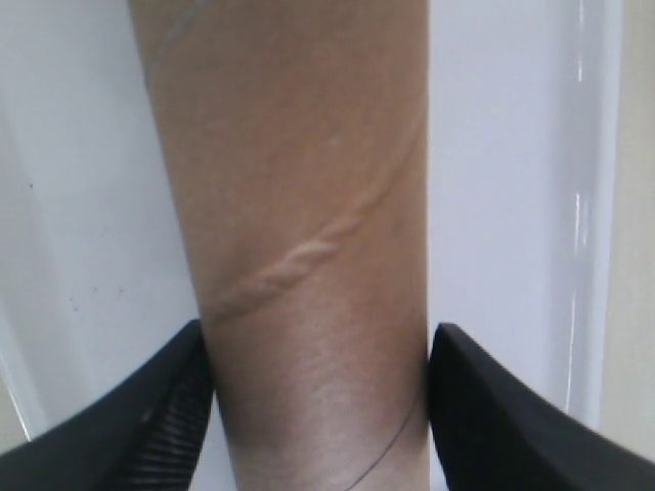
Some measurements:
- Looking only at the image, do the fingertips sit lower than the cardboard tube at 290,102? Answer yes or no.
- yes
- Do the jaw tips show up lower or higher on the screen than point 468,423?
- higher
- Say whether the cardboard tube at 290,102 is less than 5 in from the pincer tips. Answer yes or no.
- yes
